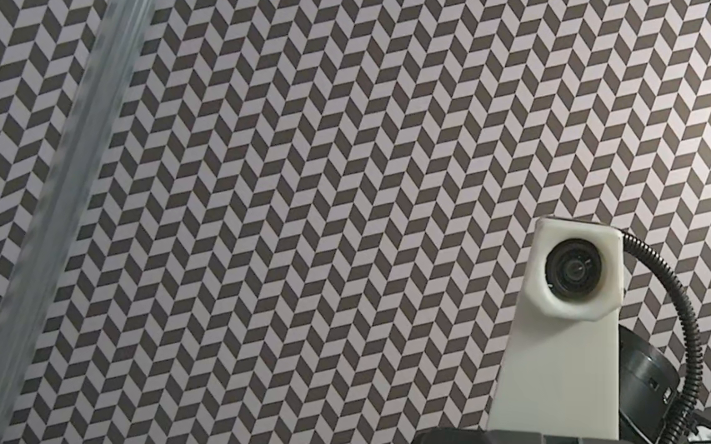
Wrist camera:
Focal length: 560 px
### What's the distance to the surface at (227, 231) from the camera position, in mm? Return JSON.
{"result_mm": 845}

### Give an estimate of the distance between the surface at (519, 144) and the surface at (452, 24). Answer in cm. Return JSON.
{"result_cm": 17.2}

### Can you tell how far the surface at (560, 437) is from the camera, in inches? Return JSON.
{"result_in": 6.6}

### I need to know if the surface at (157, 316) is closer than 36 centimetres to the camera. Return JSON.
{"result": false}

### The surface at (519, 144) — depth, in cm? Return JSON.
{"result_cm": 71.3}

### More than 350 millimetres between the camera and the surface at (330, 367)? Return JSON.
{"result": true}

